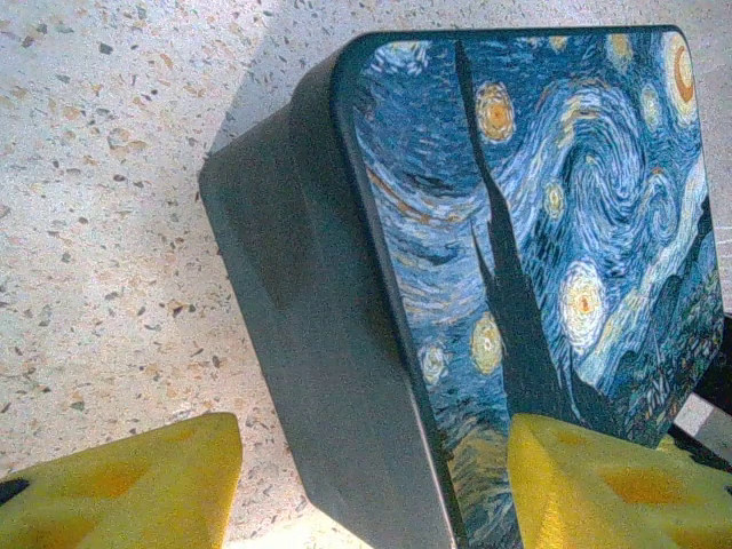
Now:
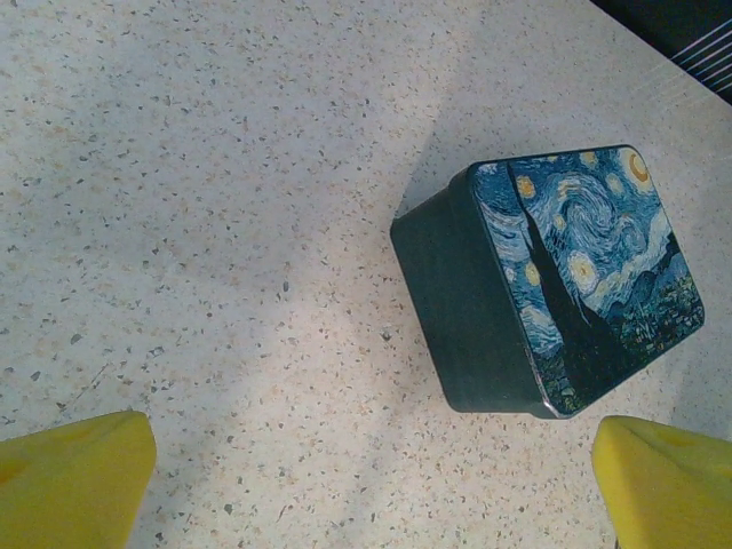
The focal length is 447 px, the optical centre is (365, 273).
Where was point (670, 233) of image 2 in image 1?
[706, 198]
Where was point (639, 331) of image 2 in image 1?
[651, 395]
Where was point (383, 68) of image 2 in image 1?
out of view
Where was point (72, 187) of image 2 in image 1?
out of view
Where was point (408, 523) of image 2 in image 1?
out of view
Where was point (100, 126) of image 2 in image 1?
out of view
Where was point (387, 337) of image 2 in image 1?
hidden
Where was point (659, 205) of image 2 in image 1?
[699, 147]
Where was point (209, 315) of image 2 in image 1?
out of view
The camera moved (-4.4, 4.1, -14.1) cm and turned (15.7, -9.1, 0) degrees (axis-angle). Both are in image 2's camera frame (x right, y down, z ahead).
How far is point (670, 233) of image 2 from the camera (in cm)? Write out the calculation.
In image 1: (706, 198)
Lens distortion: small
Without the rotation = (706, 198) rotated by (-15.7, 9.1, 0) degrees = (831, 320)
Parallax in x = 831 - 670 = 161 px
Pixels from centre = 831 - 365 = 466 px
Depth = (focal length · move right - pixels from centre · move ahead) / parallax = (447 · (-4.4) - 466 · (-14.1)) / 161 = (-1966.8 - (-6570.6)) / 161 = 4603.8 / 161 = 28.6 cm
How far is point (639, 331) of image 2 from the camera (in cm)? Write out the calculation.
In image 1: (651, 395)
Lens distortion: small
Without the rotation = (651, 395) rotated by (-15.7, 9.1, 0) degrees = (815, 571)
Parallax in y = 571 - 331 = 240 px
Pixels from centre = 571 - 273 = 298 px
Depth = (focal length · move down - pixels from centre · move ahead) / parallax = (447 · 4.1 - 298 · (-14.1)) / 240 = (1832.7 - (-4201.8)) / 240 = 6034.5 / 240 = 25.1 cm
